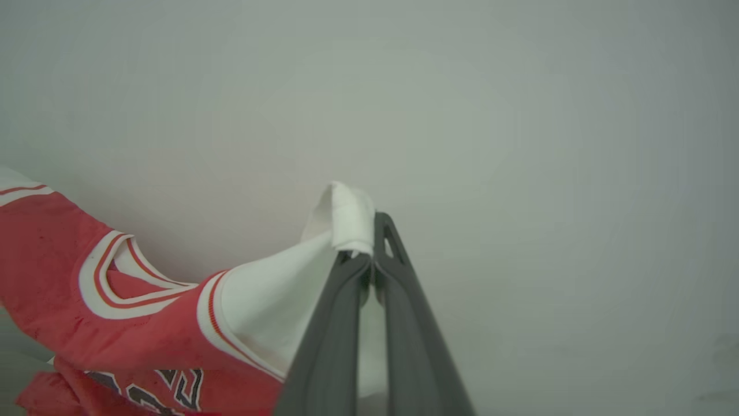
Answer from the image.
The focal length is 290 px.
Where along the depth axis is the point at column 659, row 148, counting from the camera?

Looks like 22.1 cm.

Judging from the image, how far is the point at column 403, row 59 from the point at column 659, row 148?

22.3 cm

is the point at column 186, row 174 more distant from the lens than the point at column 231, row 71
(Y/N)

Y

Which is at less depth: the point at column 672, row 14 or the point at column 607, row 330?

Pretty sure it's the point at column 672, row 14.

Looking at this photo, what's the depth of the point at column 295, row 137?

Estimated at 24.8 cm.

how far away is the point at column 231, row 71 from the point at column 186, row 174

Around 11.4 cm.

